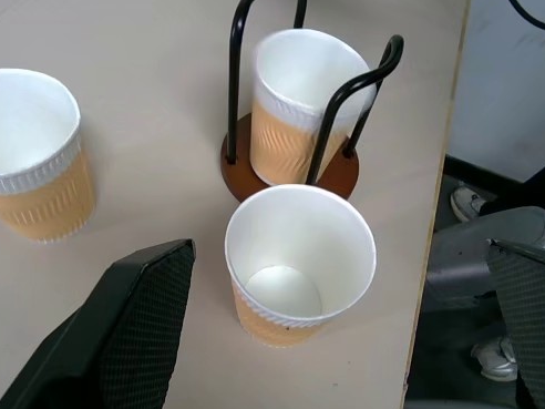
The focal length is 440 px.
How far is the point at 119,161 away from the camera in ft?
1.077

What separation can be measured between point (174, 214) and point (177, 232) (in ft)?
0.047

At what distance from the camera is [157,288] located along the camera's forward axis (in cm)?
8.1

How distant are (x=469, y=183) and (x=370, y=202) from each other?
82.5 centimetres

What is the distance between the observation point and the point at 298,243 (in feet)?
0.843

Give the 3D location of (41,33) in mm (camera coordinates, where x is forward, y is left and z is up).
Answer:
(388, 198, 147)

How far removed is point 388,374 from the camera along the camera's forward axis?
0.270 m

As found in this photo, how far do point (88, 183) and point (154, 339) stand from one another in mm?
221

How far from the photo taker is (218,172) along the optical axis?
332 millimetres

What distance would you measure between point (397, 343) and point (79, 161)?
225 mm

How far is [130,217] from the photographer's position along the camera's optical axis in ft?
1.003

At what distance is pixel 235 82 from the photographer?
270mm

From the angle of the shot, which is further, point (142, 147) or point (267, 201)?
point (142, 147)

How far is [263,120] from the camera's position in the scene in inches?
10.68

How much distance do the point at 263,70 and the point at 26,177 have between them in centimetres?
13.9

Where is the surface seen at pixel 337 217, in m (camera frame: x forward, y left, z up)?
(0.229, -0.034, -0.007)

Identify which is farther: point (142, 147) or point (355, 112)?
point (142, 147)

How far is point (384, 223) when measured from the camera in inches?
12.76

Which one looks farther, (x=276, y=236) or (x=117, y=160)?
(x=117, y=160)

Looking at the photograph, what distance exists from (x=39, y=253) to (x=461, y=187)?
0.957 m

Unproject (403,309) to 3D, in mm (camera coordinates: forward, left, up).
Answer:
(293, -90, -72)
